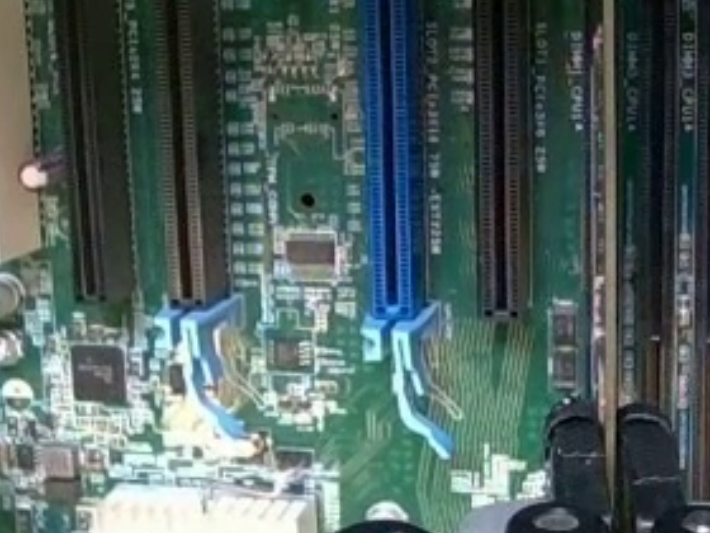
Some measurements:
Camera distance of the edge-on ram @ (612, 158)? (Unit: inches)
About 6.9 inches.
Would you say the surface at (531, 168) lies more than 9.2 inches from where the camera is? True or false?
False.
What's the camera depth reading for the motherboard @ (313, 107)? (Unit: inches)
About 7.7 inches.
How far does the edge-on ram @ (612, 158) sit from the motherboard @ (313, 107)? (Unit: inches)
About 2.3 inches.
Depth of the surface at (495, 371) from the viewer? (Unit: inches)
About 7.7 inches.
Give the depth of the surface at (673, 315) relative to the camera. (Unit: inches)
About 7.1 inches.
